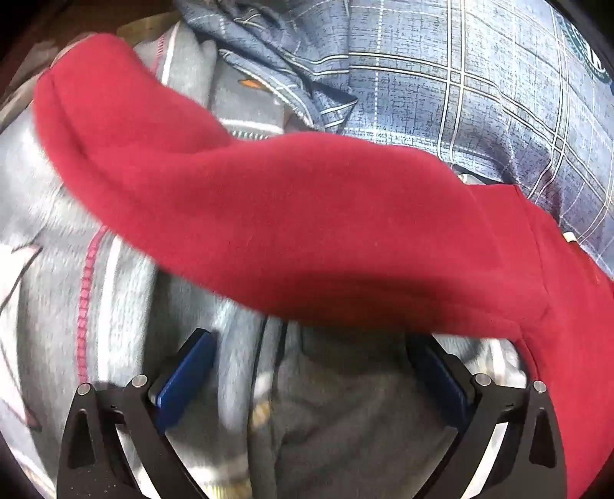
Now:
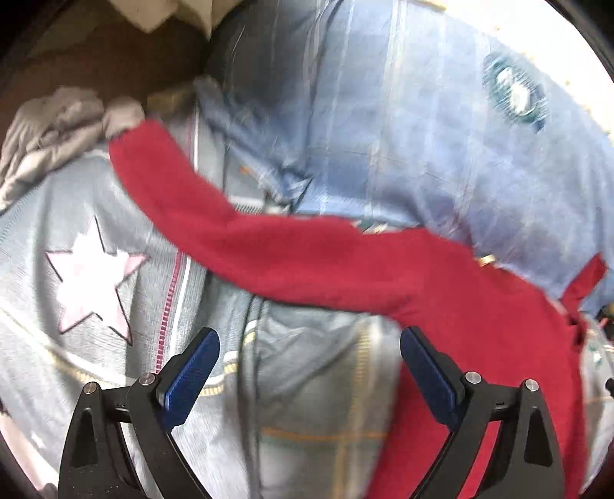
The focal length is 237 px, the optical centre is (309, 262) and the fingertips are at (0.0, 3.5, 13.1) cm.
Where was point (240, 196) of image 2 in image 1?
[240, 119]
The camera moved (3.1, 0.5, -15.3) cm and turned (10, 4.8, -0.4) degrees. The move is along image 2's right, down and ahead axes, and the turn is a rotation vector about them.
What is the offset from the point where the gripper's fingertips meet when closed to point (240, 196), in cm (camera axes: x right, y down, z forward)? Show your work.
Match in image 1: (240, 119)
Lens distortion: too large to triangulate
Depth ≈ 32.8 cm
Right of the camera ≈ -10.1 cm
Down from the camera ≈ -9.6 cm
Offset = (right, down, depth) - fingertips = (-10.1, -9.6, 32.8) - (0.0, 3.5, 13.1) = (-10.1, -13.1, 19.7) cm
If I closed now, would that point be between the fingertips? no
